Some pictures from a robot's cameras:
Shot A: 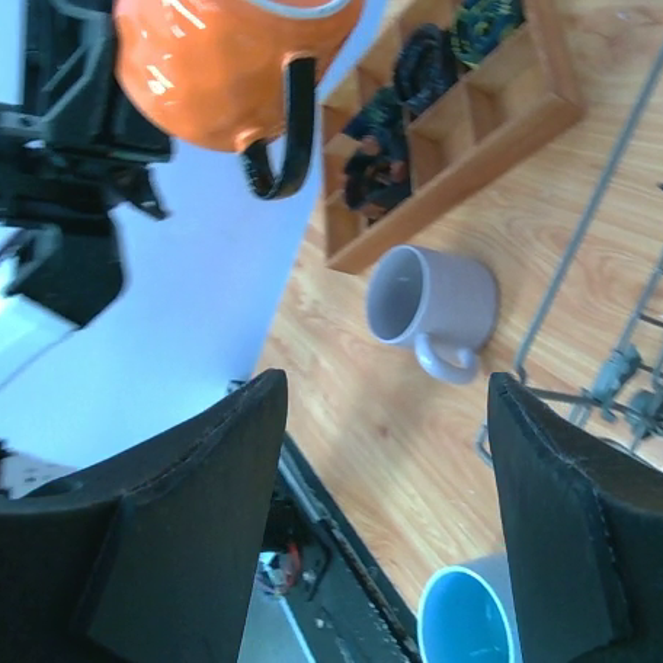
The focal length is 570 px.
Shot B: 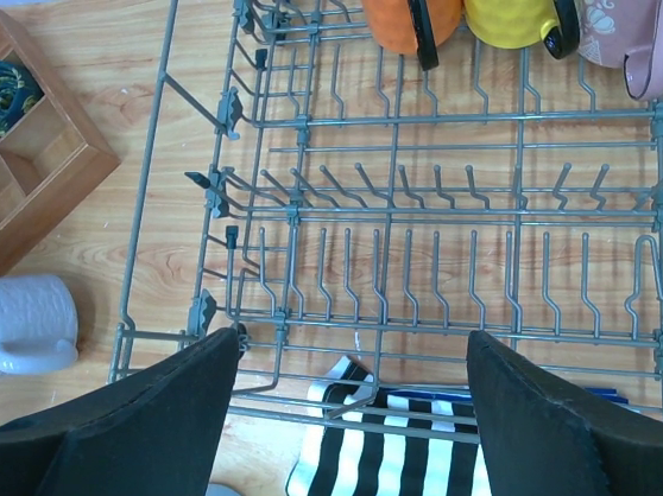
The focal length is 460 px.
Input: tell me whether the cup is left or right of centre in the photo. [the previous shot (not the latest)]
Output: Right.
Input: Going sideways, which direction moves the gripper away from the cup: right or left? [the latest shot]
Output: Right.
